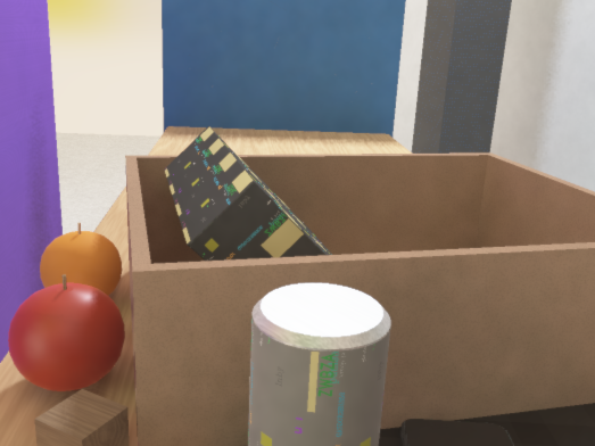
Of the block near (82, 440) and the point at (224, 189), the camera is closer to the block near (82, 440).
Straight-line distance, the point at (72, 401) to the block near (82, 440): 3.8 cm.
The point at (238, 240) sits 41.1 cm from the camera.
Compared with the point at (146, 426), the point at (112, 225) is farther from the lens by 41.3 cm.
Seen from the camera, the point at (72, 401) lies at a depth of 36.7 cm.
The difference in camera distance, the point at (520, 240) minus the point at (551, 350), is 22.3 cm.
